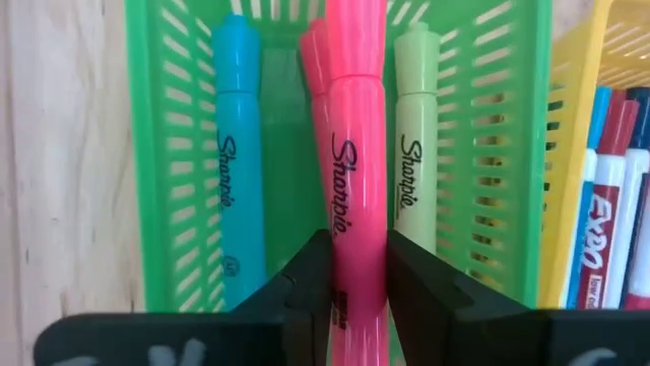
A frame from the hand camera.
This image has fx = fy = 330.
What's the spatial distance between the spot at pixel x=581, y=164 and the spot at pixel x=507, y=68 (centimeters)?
Close to 3.7 centimeters.
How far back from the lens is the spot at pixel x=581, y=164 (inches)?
About 3.9 inches.
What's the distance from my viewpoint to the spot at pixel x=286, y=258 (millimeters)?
Its depth is about 146 millimeters.
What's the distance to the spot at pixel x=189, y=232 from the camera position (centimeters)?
10.6 centimeters, roughly.
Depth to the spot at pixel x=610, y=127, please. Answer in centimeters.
Close to 13.9 centimeters.
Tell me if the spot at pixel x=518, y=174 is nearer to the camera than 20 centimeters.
Yes.
